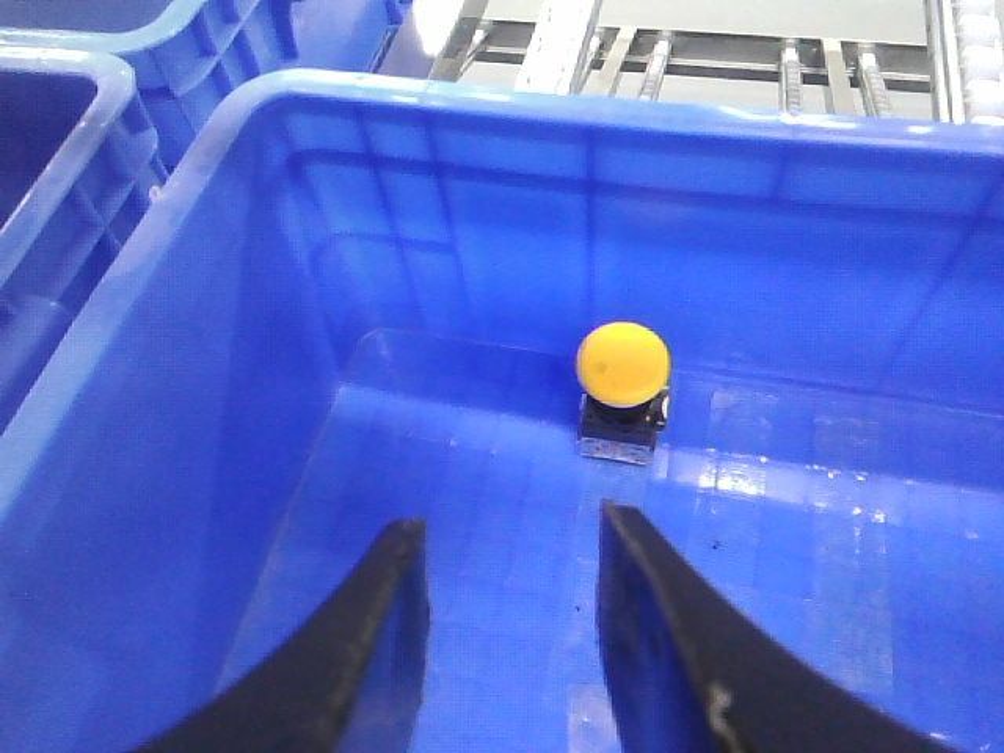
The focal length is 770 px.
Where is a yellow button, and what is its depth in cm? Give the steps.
Pixel: (622, 361)
Endpoints: (576, 364), (670, 364)
Size in the image = 670 - 576 = 94 px
Real size ~ 3.7 cm
Distance from the camera = focal length * real size / size in the image = 770 * 3.7 / 94 = 30.3 cm
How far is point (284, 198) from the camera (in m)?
0.323
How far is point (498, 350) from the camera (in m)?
0.406
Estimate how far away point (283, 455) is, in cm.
35.5
